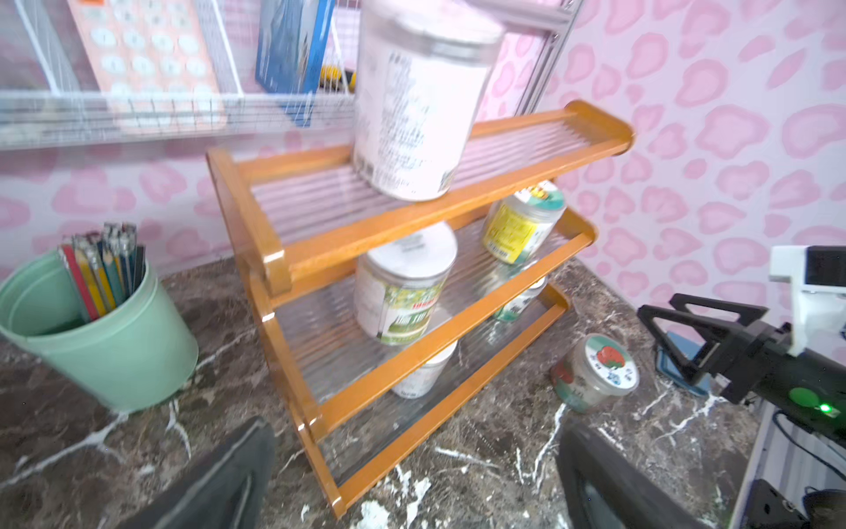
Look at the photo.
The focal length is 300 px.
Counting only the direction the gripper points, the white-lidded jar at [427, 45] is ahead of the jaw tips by 12 centimetres.
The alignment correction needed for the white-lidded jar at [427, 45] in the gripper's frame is 1 centimetre right and 11 centimetres up.
